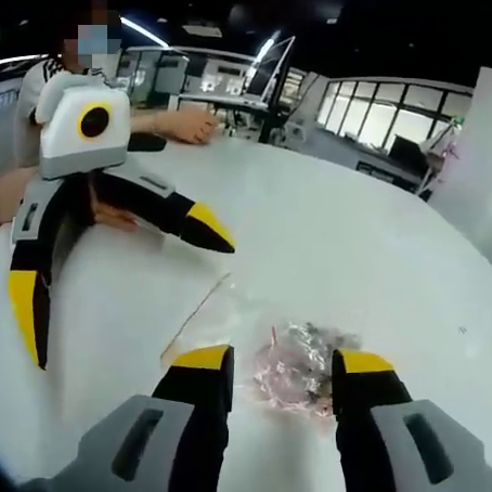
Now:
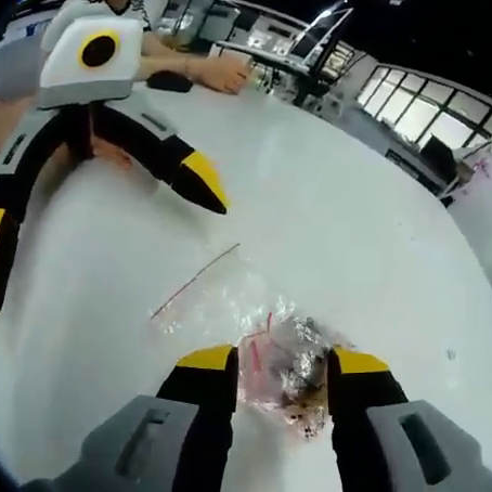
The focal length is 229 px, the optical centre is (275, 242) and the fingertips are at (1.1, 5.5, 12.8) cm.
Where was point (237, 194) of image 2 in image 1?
[234, 233]
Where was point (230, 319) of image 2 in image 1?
[238, 338]
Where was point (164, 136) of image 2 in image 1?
[166, 193]
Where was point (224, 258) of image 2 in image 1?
[222, 287]
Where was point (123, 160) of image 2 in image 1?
[125, 222]
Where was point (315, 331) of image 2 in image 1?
[320, 334]
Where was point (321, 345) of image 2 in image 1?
[328, 346]
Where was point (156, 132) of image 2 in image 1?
[158, 191]
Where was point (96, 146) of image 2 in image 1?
[98, 212]
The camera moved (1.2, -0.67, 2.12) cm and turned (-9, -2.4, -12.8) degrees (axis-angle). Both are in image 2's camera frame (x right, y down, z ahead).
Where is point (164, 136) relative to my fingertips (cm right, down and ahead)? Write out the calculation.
Match in image 1: (166, 193)
Lens distortion: too large to triangulate
Estimated depth: about 13.7 cm
Right of the camera: about -8.0 cm
Down from the camera: about -7.7 cm
Offset = (right, down, depth) - fingertips = (-8.0, -7.7, 13.7) - (1.1, 5.5, 12.8) = (-9.1, -13.2, 0.9) cm
If I closed now, would that point be between the fingertips? no
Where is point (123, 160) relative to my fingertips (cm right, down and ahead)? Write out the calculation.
Match in image 1: (125, 222)
Lens distortion: too large to triangulate
Estimated depth: about 17.3 cm
Right of the camera: about -14.6 cm
Down from the camera: about -7.8 cm
Offset = (right, down, depth) - fingertips = (-14.6, -7.8, 17.3) - (1.1, 5.5, 12.8) = (-15.7, -13.3, 4.5) cm
If I closed now, would that point be between the fingertips? no
